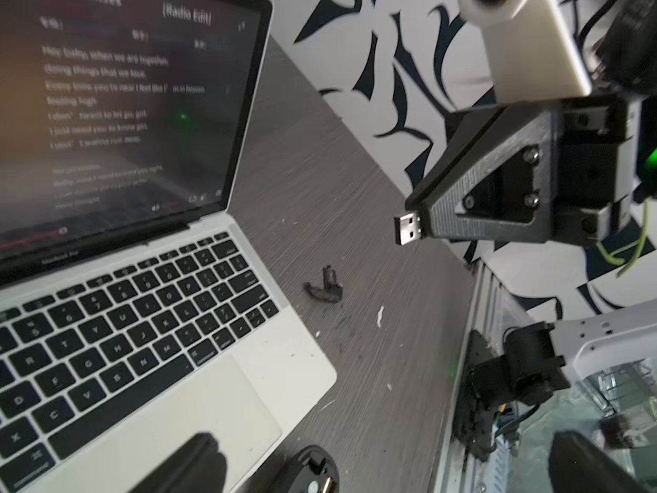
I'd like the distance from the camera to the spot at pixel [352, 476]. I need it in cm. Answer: about 35.6 centimeters
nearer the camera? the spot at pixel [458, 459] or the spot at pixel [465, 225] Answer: the spot at pixel [465, 225]
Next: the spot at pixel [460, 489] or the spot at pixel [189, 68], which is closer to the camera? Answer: the spot at pixel [189, 68]
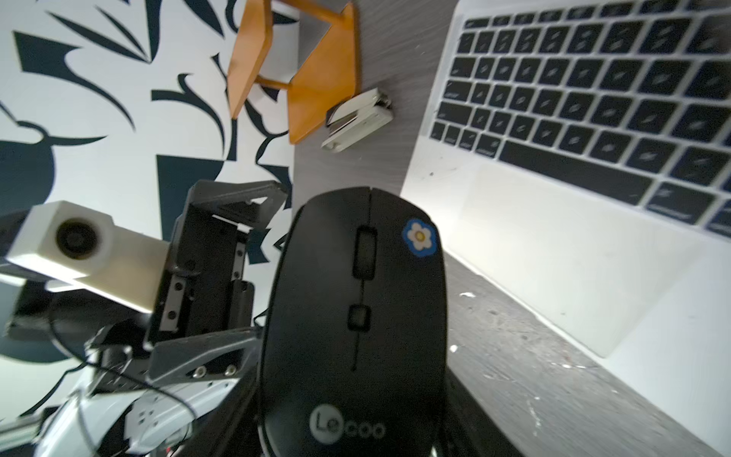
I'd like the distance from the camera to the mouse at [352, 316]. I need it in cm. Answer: about 7.6 centimeters
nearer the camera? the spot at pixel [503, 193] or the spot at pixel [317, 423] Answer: the spot at pixel [317, 423]
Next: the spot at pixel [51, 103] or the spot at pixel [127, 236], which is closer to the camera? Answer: the spot at pixel [127, 236]
